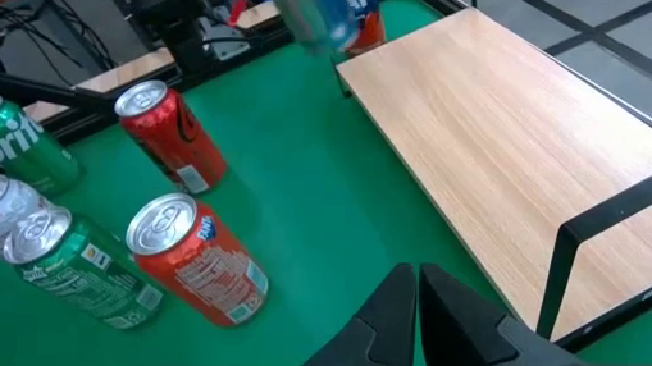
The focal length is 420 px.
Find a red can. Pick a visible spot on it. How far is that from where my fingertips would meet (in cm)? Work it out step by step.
Where the fingertips would meet: at (423, 287), depth ≈ 10.9 cm
Red can: at (159, 122), depth ≈ 40.7 cm
Forward = object depth - fingertip depth = 40.7 - 10.9 = 29.8 cm
Right of the fingertips ≈ -23.0 cm
Down from the fingertips ≈ -11.1 cm
Straight-line distance = √(forward² + right² + down²) = √(29.8² + (-23.0)² + (-11.1)²) = 39.2 cm
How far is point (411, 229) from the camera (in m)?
0.398
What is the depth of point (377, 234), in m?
0.404
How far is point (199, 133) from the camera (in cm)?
45.0
